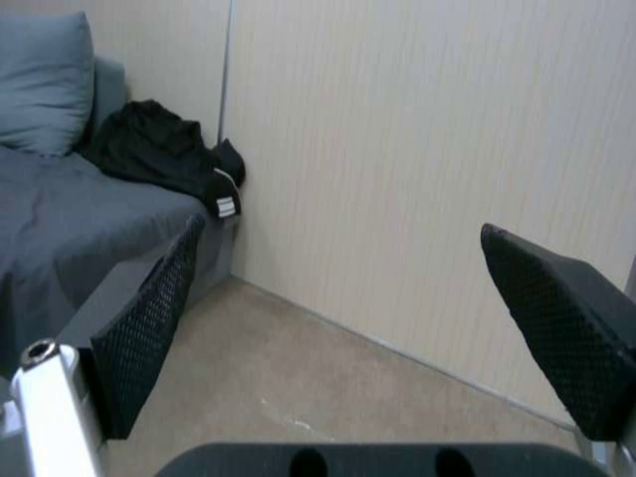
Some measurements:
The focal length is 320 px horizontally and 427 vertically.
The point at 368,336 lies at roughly 1156mm from the camera.
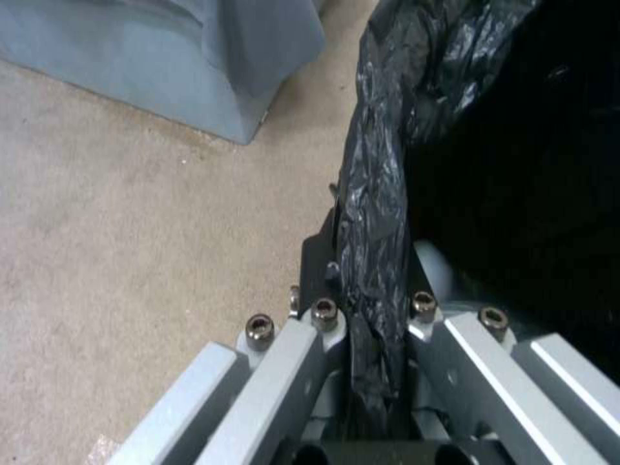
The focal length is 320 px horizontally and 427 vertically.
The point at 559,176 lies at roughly 207mm from the camera.
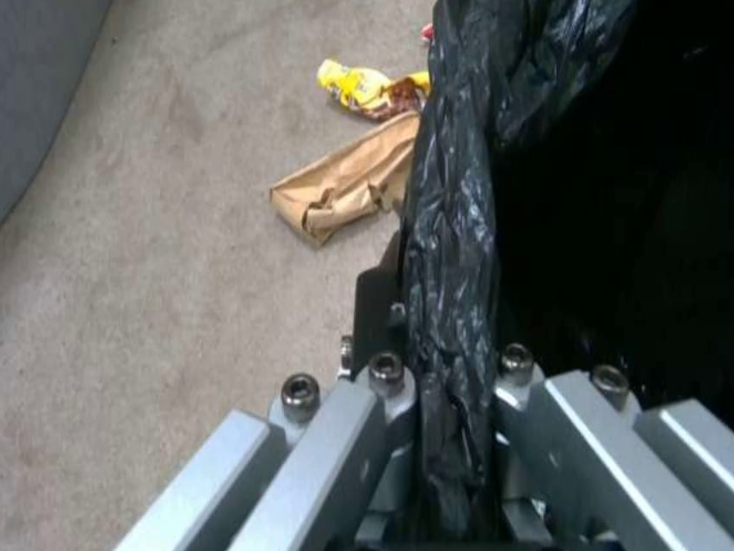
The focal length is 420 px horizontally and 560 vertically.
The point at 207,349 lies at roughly 475mm from the camera.
